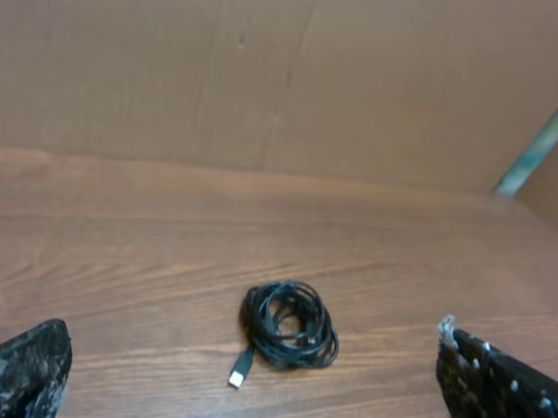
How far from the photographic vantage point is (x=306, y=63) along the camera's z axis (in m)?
0.64

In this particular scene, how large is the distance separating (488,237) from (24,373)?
887 millimetres

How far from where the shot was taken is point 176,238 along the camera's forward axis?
1.697 feet

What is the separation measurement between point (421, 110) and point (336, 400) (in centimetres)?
60.4

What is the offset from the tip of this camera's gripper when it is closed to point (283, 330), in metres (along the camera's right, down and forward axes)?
(0.010, 0.111, 0.355)

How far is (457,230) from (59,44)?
2.552 feet

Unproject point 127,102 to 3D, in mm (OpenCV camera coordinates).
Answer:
(-241, -169, 586)

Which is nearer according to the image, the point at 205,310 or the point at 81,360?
the point at 81,360

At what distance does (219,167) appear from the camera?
0.70 metres

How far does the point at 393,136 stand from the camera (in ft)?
2.65

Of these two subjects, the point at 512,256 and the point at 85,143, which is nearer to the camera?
the point at 85,143

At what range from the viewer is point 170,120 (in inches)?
24.67

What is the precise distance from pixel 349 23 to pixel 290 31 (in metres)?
0.10

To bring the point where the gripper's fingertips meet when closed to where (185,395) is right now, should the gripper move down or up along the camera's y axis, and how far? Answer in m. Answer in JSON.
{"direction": "down", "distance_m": 0.143}

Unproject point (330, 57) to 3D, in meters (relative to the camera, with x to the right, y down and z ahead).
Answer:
(0.088, -0.259, 0.650)

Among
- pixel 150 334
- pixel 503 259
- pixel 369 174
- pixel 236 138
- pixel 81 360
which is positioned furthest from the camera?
pixel 369 174

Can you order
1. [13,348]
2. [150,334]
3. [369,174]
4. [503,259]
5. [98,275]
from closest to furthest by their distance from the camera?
[13,348] → [150,334] → [98,275] → [503,259] → [369,174]

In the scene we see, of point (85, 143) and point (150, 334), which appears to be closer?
point (150, 334)

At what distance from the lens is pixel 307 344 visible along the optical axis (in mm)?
408

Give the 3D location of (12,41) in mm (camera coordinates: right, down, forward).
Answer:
(-359, -227, 486)

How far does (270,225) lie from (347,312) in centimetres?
18.2

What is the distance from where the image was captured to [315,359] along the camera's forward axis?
41.9 centimetres

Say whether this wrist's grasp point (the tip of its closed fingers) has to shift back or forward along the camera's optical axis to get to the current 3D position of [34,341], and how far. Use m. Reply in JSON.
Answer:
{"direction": "back", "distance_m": 0.018}

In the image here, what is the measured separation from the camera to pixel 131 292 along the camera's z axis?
0.42 metres

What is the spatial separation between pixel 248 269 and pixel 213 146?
272 mm

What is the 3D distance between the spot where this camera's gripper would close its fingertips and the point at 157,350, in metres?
0.33

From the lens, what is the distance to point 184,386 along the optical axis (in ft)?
1.18
